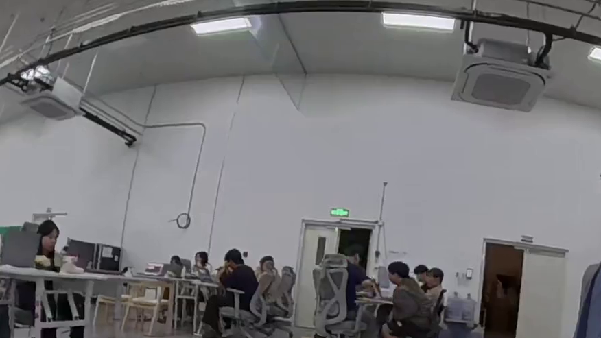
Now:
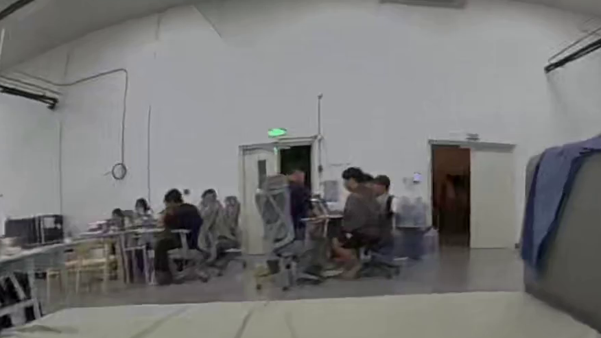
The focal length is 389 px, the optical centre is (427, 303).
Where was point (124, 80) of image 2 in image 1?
[202, 134]
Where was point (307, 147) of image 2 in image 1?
[367, 231]
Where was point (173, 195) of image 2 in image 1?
[233, 254]
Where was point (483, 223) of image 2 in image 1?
[529, 325]
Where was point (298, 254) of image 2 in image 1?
[347, 333]
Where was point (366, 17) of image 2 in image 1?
[436, 111]
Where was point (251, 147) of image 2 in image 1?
[314, 223]
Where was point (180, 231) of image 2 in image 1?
[235, 291]
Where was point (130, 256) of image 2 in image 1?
[180, 304]
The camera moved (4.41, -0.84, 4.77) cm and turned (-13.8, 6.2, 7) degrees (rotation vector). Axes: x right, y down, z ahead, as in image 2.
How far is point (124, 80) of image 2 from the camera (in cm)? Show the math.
Same point in image 1: (202, 134)
Lens distortion: too large to triangulate
Depth by eye ~ 538.7 cm
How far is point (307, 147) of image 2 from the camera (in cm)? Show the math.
Same point in image 1: (367, 231)
Lens distortion: too large to triangulate
Depth by eye ~ 650.4 cm
